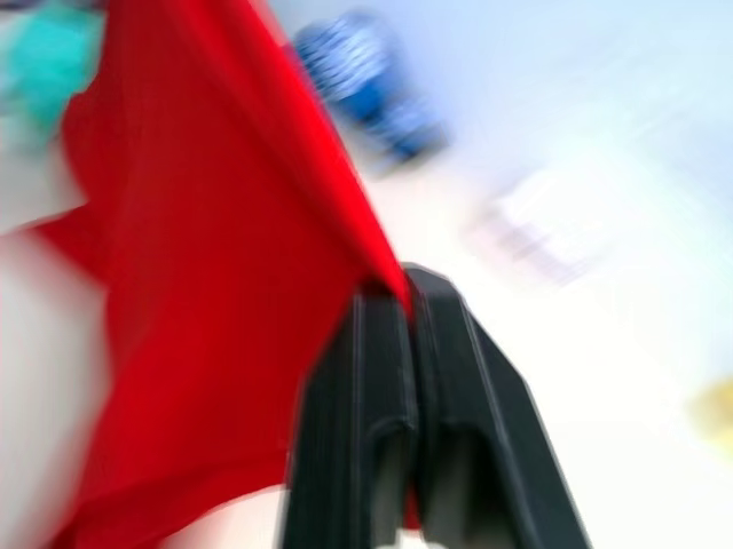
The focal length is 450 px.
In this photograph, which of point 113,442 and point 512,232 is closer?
point 113,442

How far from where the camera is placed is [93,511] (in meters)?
0.250

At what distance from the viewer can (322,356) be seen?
68mm

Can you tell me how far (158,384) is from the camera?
246 millimetres

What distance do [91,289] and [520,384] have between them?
1.230 feet

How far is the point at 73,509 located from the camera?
25.1 cm

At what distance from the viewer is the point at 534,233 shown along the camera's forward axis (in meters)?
0.513

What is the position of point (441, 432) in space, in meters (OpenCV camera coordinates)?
(0.010, 0.022, 0.061)

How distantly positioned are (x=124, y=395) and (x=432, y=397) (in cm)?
26.9

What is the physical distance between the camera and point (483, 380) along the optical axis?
63mm

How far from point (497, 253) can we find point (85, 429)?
44.7cm

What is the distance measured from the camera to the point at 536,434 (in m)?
0.060

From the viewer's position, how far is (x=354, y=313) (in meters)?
0.072

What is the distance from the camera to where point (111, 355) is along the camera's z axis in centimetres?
31.8

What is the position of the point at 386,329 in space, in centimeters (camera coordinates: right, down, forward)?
(0.3, 0.9, 7.0)

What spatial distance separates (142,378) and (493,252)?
0.416 metres

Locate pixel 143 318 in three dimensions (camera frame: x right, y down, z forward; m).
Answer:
(-0.135, 0.028, 0.271)

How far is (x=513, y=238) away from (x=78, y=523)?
1.555 ft
